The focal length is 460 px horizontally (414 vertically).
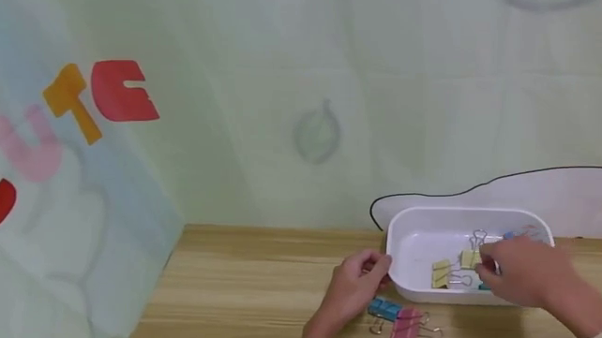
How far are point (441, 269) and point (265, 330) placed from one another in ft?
0.879

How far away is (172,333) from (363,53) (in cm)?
49.3

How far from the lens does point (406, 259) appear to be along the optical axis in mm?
685

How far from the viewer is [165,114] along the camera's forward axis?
0.638 metres

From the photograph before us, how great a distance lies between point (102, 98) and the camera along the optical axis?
60.6cm

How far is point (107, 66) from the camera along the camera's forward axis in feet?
1.948

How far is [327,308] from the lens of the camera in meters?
0.560

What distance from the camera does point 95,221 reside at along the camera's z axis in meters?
0.609

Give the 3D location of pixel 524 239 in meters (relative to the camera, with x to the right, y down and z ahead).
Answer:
(0.257, 0.091, 0.492)

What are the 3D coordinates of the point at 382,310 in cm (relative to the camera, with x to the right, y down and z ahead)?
(11.5, 22.2, 63.2)

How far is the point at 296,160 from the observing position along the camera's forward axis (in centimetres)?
65.8

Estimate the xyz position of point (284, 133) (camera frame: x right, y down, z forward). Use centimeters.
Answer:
(-1.9, -5.2, 61.9)

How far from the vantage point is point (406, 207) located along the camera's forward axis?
0.694 m

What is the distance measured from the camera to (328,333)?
0.537 metres

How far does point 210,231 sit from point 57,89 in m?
0.346

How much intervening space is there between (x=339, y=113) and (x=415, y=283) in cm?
31.3
